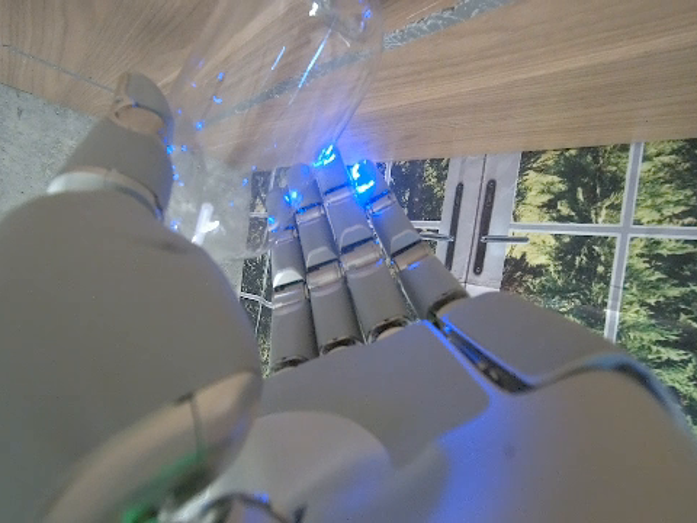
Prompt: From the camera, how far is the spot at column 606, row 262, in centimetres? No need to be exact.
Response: ~38 centimetres.

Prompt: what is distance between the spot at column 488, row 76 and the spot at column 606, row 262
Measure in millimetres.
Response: ~233 millimetres.

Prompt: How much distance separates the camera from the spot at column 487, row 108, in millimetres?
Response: ~355 millimetres.

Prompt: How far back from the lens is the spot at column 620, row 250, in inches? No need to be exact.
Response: ~15 inches.

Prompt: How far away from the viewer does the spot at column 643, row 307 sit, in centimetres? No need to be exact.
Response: ~35 centimetres.

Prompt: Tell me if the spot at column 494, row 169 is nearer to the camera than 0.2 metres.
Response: No.

